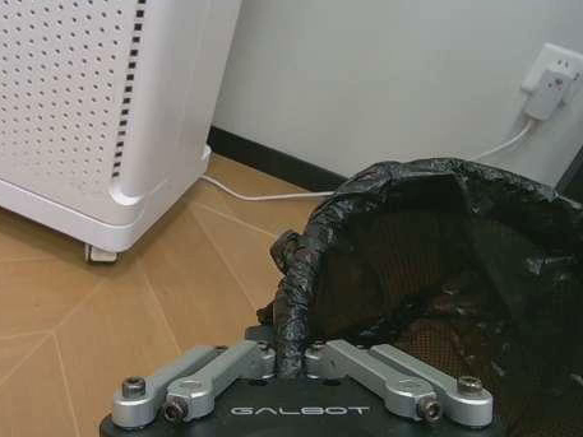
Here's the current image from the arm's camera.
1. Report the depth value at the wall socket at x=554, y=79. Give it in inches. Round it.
35 in
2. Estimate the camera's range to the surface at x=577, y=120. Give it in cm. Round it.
94 cm
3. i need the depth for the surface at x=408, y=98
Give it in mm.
996 mm
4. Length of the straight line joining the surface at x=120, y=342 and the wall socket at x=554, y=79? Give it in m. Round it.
0.83 m
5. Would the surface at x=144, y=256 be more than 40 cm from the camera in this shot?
yes
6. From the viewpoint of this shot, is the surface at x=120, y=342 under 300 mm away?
no
